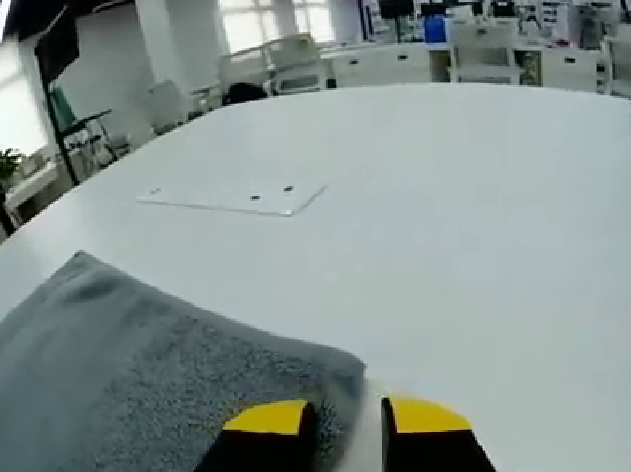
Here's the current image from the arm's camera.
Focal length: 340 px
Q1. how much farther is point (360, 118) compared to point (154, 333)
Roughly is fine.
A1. 324 millimeters

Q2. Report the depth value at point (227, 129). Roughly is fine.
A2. 698 millimeters

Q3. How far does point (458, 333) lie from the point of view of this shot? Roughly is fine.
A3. 148 millimeters

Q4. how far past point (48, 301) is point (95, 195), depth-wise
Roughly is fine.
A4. 296 millimeters

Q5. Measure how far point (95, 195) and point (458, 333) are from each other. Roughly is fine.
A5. 657 millimeters

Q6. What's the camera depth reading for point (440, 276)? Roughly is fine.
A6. 183 millimeters

